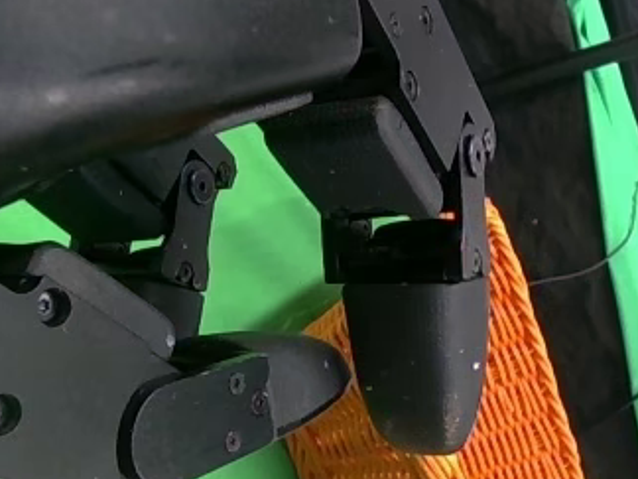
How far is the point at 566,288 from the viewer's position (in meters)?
0.906

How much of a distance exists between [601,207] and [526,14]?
0.231m

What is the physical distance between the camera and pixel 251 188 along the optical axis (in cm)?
37.4

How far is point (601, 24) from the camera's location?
0.974 m

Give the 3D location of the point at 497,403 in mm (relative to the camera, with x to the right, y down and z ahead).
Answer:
(106, 97, 448)

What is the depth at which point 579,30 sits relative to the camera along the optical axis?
863mm

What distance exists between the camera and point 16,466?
82 mm

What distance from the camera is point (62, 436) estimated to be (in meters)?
0.087

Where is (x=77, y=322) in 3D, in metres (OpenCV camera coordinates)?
(-0.027, 0.009, 0.089)

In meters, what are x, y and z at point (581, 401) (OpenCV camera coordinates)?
(0.331, 0.203, 0.938)

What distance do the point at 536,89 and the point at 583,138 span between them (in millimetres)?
76

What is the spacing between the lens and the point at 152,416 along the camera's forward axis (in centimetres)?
9.6

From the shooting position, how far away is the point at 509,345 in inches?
17.33

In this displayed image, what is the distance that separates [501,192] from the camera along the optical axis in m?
0.902
